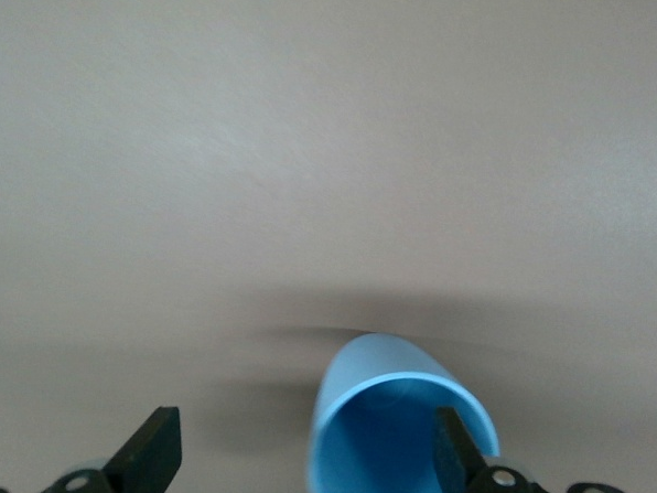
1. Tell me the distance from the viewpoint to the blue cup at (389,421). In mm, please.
about 262 mm
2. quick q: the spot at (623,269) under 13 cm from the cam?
no
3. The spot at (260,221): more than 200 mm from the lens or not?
yes
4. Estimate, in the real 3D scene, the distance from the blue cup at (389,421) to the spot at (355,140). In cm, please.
about 17.4 cm
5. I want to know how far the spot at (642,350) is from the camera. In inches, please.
about 11.0 in
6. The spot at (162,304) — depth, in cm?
about 27.1 cm
